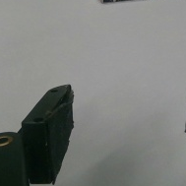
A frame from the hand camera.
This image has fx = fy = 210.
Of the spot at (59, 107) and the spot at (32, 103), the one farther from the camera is the spot at (32, 103).
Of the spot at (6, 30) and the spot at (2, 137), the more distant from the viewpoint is the spot at (6, 30).
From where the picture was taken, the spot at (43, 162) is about seven centimetres away.
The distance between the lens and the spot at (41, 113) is seven centimetres.
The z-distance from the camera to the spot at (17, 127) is fourteen centimetres.
